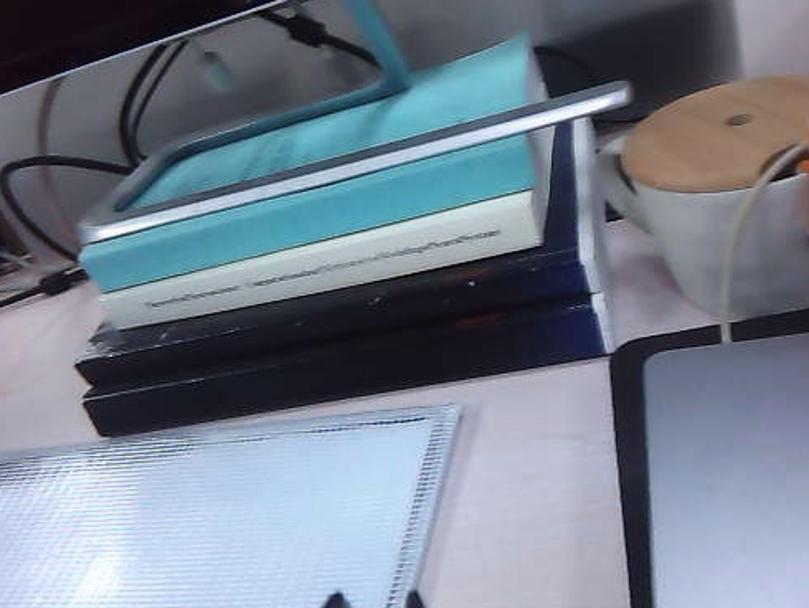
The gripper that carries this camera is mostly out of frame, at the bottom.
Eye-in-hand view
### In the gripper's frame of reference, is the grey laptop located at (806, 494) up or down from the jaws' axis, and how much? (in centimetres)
down 8.7

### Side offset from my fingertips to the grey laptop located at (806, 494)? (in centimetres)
right 11.5

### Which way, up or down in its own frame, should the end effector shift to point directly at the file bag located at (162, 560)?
down

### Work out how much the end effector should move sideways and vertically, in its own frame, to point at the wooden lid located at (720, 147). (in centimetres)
right 11.8 and down 2.7

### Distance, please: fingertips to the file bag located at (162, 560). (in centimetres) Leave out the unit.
27.1

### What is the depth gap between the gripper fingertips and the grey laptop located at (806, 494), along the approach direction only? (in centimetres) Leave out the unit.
10.8

